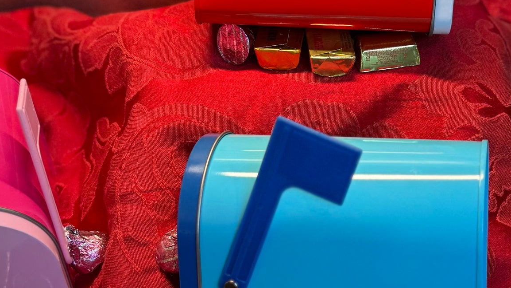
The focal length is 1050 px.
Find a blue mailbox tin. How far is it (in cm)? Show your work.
Position in the image: (340, 261)
Edge pixels: (180, 256), (485, 264)
Size in pixels = √((485 - 180)² + (264 - 256)²) = 305 px
Real size ≈ 13.4 cm
Distance from the camera = focal length · real size / size in pixels = 1050 · 13.4 / 305 = 46.1 cm
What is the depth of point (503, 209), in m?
0.518
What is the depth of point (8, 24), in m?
0.650
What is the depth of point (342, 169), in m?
0.426
